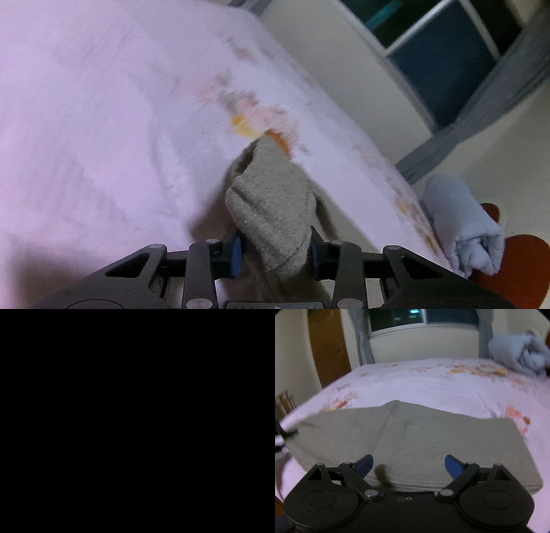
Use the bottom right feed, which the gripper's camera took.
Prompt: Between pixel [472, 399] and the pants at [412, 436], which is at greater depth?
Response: It's pixel [472, 399].

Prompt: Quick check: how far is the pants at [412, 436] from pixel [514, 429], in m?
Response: My estimate is 0.230 meters.

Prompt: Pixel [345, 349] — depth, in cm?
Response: 151.4 centimeters, roughly.

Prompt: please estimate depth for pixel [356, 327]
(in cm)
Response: 121.6 centimeters from the camera.

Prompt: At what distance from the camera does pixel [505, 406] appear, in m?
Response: 0.294 meters from the camera.

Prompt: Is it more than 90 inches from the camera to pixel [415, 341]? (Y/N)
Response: N.

